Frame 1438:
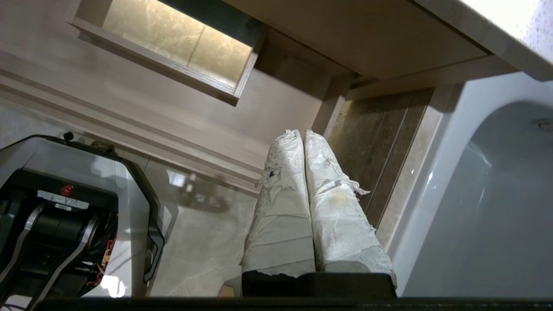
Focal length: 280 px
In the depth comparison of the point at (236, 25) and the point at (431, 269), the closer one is the point at (431, 269).
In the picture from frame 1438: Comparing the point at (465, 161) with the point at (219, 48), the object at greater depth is the point at (219, 48).
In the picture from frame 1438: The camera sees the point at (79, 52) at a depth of 686 millimetres.
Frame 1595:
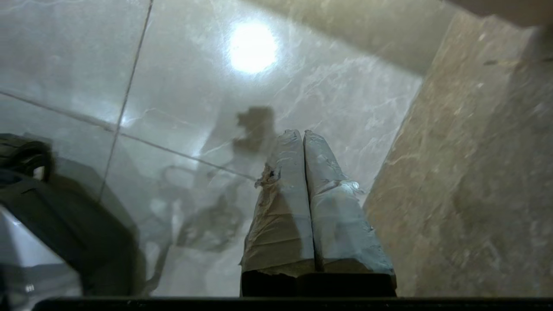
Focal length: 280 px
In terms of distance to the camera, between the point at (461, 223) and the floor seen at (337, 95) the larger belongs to the floor seen at (337, 95).
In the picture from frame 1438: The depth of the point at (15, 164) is 693 millimetres.
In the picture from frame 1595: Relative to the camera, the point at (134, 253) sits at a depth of 618 millimetres.
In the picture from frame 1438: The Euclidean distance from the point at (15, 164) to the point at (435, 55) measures 981 millimetres.
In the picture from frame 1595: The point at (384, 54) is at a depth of 542 millimetres.
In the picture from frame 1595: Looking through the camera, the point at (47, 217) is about 387 millimetres away.
